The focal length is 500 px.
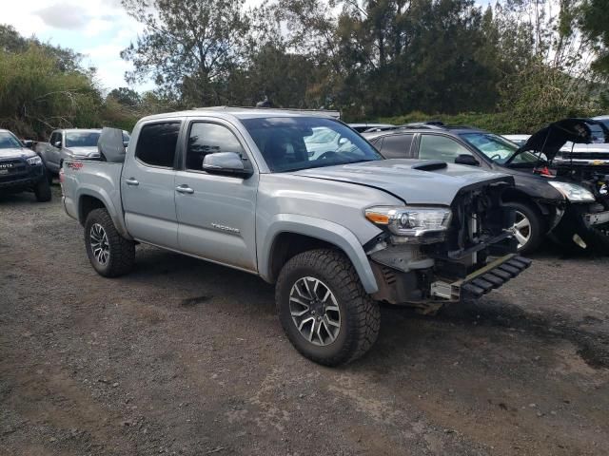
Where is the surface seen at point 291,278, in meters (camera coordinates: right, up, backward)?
(-0.09, -0.38, -3.71)

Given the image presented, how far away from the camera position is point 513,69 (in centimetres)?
2873

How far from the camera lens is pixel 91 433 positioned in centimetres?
297

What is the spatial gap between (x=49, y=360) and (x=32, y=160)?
352 inches

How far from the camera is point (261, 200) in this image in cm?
392

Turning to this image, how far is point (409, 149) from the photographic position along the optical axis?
7496 mm

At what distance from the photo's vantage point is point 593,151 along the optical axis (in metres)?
9.49

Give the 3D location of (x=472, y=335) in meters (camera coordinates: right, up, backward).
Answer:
(1.39, -0.89, -4.16)

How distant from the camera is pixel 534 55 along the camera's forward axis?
20047mm

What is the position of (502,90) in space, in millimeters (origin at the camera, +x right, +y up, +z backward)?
(7961, 5517, -20219)

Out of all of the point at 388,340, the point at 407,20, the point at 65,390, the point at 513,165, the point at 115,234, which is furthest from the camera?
the point at 407,20

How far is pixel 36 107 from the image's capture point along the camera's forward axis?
2023 cm

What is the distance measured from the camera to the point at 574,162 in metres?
7.60

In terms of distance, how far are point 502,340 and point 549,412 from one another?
1.03m

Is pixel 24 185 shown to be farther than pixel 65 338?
Yes

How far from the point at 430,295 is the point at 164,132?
3070 millimetres

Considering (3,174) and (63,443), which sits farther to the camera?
(3,174)

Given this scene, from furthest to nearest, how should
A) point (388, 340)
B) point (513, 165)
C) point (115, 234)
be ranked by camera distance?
point (513, 165) > point (115, 234) > point (388, 340)

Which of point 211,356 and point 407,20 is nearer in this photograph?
point 211,356

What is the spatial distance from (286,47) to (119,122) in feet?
55.7

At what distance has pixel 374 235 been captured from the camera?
10.6ft

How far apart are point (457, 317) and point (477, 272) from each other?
3.65 ft

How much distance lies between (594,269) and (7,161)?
11.1 meters
